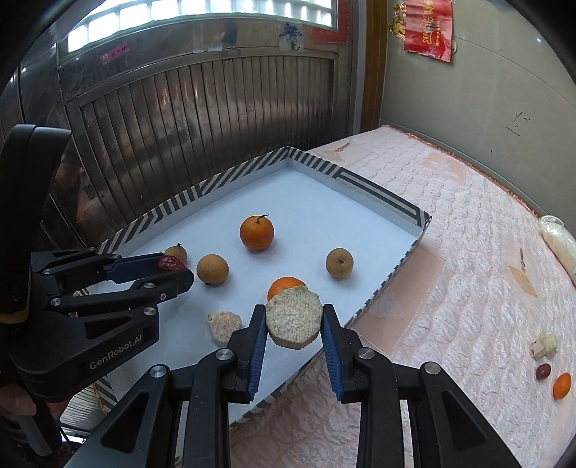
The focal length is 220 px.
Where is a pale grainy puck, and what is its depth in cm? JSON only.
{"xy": [295, 311], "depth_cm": 11.0}
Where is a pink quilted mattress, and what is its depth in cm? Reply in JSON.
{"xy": [459, 322], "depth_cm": 15.6}
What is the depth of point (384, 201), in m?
0.23
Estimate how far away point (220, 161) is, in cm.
41.7
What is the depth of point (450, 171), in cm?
35.2
